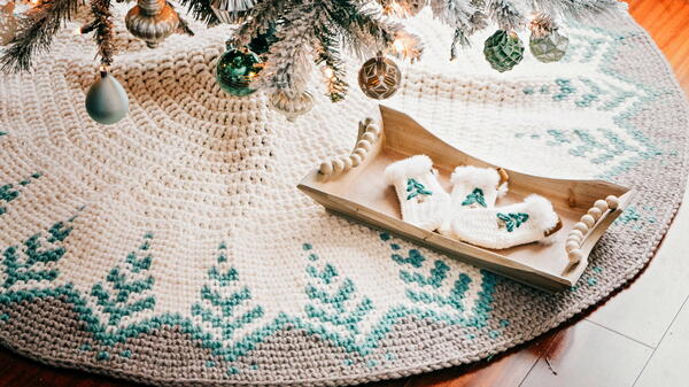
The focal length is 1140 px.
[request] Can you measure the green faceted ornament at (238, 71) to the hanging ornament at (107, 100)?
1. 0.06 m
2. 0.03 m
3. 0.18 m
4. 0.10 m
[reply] 3
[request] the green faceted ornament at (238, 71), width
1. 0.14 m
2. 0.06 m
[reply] 2
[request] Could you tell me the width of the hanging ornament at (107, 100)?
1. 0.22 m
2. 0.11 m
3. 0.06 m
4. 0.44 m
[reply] 3
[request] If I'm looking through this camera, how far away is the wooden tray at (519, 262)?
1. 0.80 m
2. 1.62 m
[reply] 2
